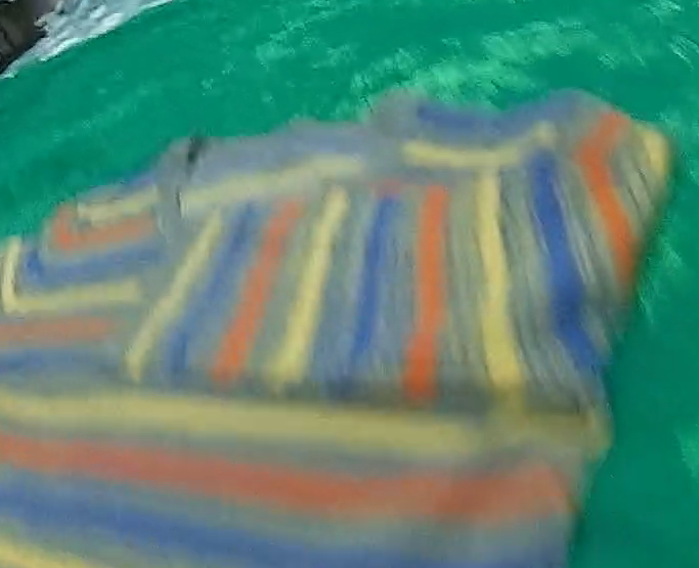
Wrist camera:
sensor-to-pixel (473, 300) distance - 22.7 cm.
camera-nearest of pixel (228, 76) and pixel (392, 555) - Pixel (392, 555).
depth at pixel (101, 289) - 33.5 cm.
